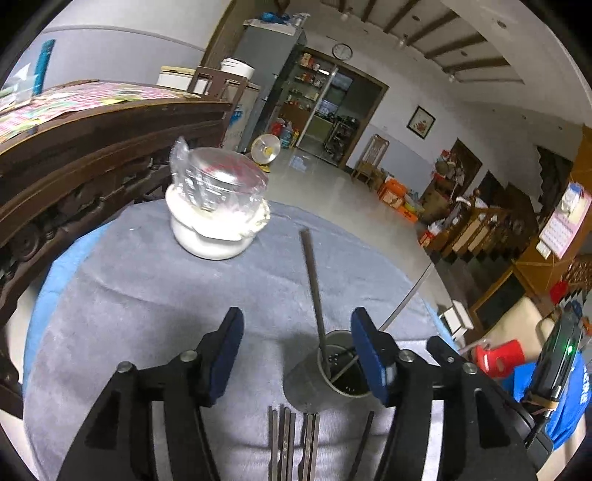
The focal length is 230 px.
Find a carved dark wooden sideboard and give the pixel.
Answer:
[74, 155]

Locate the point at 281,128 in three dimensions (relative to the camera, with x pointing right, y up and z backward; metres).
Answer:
(-0.227, 2.183, -3.508)

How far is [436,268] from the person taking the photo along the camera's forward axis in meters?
2.54

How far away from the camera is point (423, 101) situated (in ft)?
10.41

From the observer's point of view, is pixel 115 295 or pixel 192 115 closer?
pixel 115 295

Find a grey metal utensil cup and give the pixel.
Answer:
(326,374)

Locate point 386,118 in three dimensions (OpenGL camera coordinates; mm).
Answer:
(1770, 2604, -3557)

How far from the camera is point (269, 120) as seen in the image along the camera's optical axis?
9.703ft

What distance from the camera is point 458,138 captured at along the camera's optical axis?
3.42 metres

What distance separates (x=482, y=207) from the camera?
2.22 metres

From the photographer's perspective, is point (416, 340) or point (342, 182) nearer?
point (416, 340)

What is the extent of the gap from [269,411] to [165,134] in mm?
607

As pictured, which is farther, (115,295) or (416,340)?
(416,340)

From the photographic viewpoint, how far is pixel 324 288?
0.41 metres

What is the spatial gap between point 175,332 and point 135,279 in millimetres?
97

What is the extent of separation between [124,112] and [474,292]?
297.2cm

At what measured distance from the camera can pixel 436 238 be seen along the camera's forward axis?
2.79m

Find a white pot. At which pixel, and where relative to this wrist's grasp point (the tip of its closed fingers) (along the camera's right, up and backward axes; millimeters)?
[215, 229], offset (-112, 68, -174)

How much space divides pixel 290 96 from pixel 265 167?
234.8 centimetres

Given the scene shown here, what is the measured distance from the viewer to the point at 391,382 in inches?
2.63
